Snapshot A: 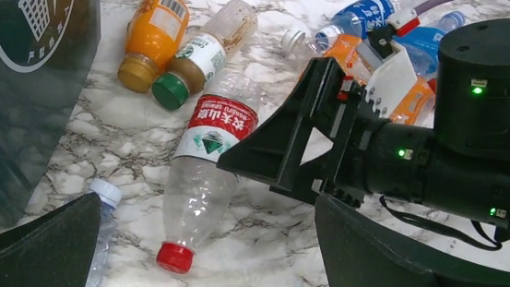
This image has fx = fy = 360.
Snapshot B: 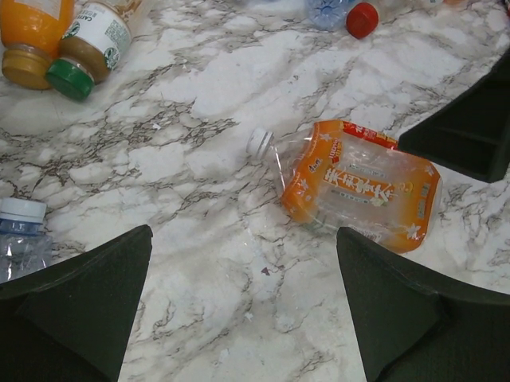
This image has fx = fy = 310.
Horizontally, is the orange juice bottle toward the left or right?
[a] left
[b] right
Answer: b
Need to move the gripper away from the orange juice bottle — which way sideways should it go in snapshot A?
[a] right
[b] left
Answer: a
